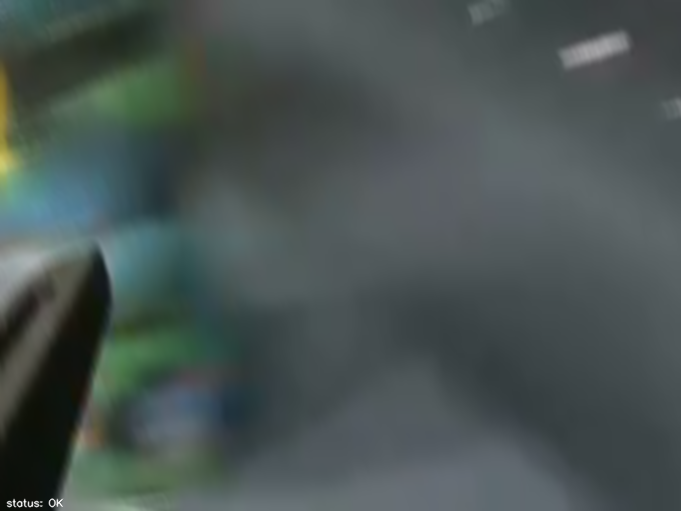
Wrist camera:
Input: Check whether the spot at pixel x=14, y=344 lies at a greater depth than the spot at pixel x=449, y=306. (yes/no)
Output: No
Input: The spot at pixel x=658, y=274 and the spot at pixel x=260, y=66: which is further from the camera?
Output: spot at pixel x=260, y=66
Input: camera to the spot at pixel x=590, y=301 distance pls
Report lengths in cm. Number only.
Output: 33.1
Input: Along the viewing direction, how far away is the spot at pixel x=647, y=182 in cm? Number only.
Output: 35.6
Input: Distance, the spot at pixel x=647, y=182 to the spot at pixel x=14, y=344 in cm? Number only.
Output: 30.3
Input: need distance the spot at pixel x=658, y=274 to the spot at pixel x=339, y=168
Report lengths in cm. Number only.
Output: 13.9
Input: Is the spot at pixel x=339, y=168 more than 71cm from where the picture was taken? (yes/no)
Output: No
